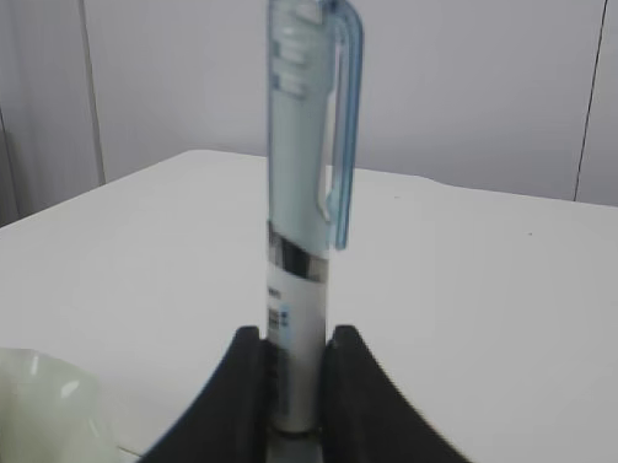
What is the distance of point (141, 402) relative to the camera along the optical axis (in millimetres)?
418

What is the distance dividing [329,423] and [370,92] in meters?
0.886

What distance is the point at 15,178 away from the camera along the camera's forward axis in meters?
1.447

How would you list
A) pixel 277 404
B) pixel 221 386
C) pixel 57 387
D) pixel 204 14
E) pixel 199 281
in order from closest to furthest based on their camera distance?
pixel 221 386, pixel 277 404, pixel 57 387, pixel 199 281, pixel 204 14

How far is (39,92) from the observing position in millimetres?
1254

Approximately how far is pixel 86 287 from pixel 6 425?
219mm

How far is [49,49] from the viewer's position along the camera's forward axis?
1.177 metres

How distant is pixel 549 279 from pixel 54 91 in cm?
103.5

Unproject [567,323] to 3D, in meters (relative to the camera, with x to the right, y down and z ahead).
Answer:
(0.212, 0.076, 0.506)

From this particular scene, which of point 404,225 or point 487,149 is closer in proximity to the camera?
point 404,225

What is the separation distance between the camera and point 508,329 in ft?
1.638

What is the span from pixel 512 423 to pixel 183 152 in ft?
2.753

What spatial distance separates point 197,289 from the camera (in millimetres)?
567

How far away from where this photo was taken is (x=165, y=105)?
3.537 ft

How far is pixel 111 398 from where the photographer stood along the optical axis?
1.390 feet

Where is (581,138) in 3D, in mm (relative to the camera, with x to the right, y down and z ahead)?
(386, -133, 864)

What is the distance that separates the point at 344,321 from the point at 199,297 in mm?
137

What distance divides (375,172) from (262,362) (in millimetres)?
812

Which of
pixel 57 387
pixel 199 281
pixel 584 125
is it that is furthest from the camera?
pixel 584 125

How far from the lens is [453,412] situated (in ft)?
1.334

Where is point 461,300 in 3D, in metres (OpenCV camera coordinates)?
(0.136, 0.061, 0.545)

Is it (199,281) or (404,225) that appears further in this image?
(404,225)

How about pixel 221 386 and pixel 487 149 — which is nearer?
pixel 221 386
